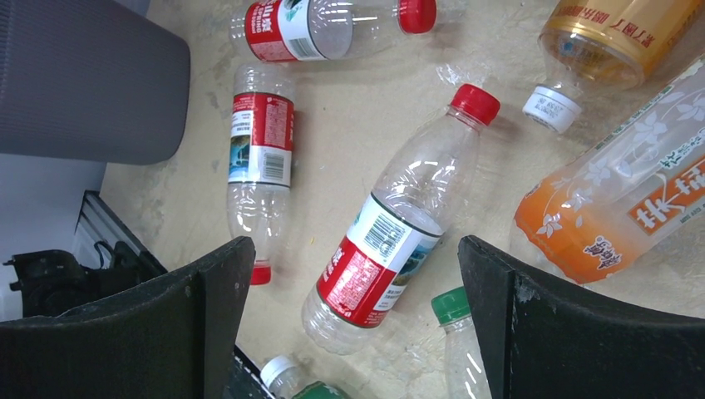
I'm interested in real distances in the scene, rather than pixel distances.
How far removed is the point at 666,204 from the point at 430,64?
204mm

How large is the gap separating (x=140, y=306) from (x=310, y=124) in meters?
0.328

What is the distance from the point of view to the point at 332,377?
34.4 cm

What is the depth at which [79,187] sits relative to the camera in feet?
2.308

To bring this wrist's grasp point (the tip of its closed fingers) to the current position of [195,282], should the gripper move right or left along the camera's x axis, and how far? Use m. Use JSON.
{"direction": "left", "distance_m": 0.043}

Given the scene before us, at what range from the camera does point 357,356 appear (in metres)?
0.329

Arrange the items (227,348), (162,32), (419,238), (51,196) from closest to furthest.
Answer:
(227,348) → (419,238) → (162,32) → (51,196)

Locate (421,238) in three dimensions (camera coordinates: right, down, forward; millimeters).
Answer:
(44, 24, 252)

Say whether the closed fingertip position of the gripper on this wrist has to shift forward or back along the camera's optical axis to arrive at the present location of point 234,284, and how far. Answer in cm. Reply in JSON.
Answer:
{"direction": "back", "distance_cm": 2.2}

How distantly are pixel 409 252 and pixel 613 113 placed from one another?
0.533 feet

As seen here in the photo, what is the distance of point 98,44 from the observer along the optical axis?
0.429 m

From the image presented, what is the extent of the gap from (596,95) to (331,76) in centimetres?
24.0

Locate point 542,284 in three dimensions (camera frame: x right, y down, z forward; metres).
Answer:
(0.047, 0.021, 0.091)

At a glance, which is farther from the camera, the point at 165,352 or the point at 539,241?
the point at 539,241

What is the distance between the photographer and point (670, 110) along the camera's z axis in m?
0.171

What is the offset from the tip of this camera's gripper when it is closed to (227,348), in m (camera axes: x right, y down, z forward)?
(-0.043, 0.033, -0.030)

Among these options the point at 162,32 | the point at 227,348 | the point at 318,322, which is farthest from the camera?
the point at 162,32

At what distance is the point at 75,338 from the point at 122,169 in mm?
707

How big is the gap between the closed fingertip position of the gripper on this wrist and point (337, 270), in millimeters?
128

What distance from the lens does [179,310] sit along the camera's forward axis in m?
0.088

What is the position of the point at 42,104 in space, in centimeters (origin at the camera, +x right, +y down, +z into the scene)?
(-35.5, -11.2, 39.7)

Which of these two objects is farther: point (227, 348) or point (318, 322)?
point (318, 322)

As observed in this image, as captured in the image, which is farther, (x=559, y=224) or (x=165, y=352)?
(x=559, y=224)

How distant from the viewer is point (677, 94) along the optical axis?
0.171 m

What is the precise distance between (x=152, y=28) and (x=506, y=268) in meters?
0.582

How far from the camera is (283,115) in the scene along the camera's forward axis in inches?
14.37

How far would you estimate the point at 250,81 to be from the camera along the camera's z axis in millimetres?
358
